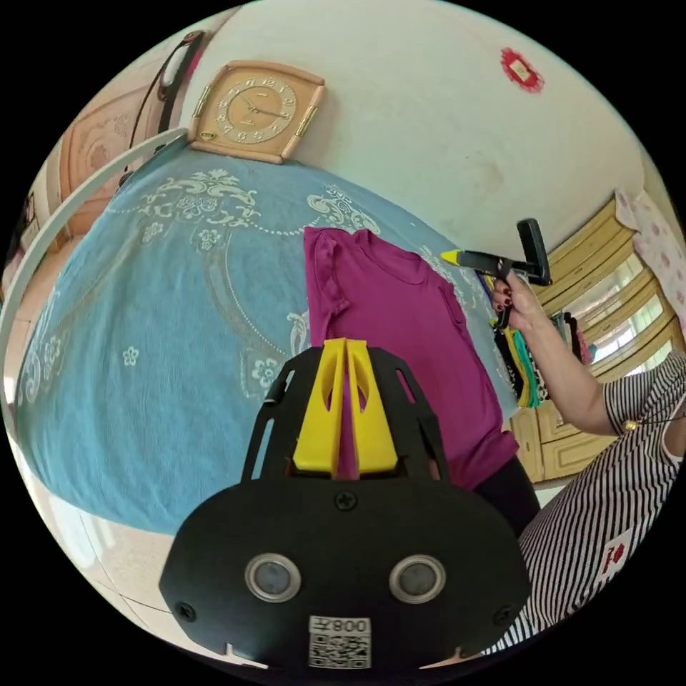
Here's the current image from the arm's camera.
I'm trying to tell which is farther from the camera, point (522,396) or point (219,386).
(A) point (219,386) (B) point (522,396)
-> B
Compute the depth of point (231,447) in camera coordinates.
(A) 14.4 inches (B) 44.8 inches (C) 25.4 inches (D) 8.2 inches
-> D
Please report the distance between the lens and point (294,346).
(A) 23.8 inches (B) 88.6 inches (C) 45.9 inches (D) 12.4 inches
-> D
Estimate the real-world distance between point (522,396) and point (294,346).
(A) 7.8 inches (B) 17.2 inches (C) 3.6 inches (D) 37.5 inches
-> D
When you look at this picture and think about how far things are from the camera, which would you say is nearer, point (526,356) or point (449,422)?
(A) point (449,422) (B) point (526,356)
-> A
If I'm looking through this camera, how far away is point (481,471)?
(A) 15.4 inches (B) 24.2 inches
-> A
